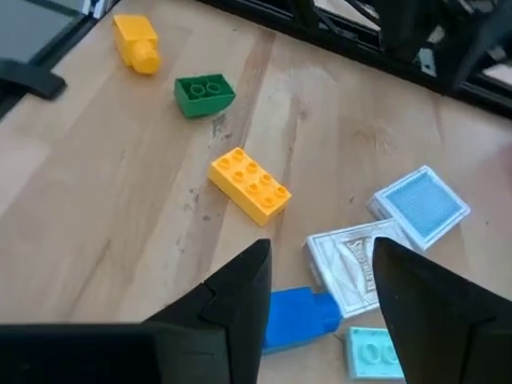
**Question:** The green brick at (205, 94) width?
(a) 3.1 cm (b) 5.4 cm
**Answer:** b

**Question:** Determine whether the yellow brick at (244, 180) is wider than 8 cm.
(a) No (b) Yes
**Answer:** a

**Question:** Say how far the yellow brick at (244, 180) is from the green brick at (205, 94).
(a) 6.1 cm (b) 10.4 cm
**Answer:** b

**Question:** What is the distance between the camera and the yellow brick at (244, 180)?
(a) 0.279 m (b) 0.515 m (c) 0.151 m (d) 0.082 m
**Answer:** a

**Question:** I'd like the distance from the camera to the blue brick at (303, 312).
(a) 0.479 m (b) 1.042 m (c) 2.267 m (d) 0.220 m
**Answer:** d

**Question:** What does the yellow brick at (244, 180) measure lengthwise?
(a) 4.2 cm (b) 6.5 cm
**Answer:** b

